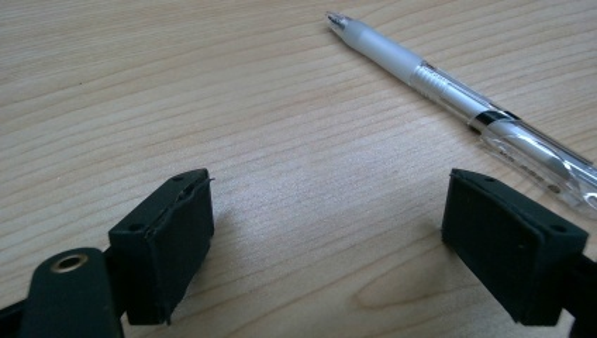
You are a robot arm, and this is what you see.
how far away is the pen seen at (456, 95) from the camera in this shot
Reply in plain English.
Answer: Seen from the camera, the pen seen at (456, 95) lies at a depth of 121 mm.
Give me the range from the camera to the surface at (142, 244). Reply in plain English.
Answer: The surface at (142, 244) appears at a camera distance of 61 mm.
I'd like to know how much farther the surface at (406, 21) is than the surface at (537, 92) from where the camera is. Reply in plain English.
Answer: The additional distance from the camera to the surface at (406, 21), beyond the surface at (537, 92), is 23 mm.
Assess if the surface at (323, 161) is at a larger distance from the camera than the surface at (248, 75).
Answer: Nope.
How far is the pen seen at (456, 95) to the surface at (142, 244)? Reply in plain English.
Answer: The real-world distance between the pen seen at (456, 95) and the surface at (142, 244) is approximately 120 mm.
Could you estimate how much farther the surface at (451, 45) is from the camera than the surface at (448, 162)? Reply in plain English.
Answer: The difference in camera distance, the surface at (451, 45) minus the surface at (448, 162), is 31 mm.
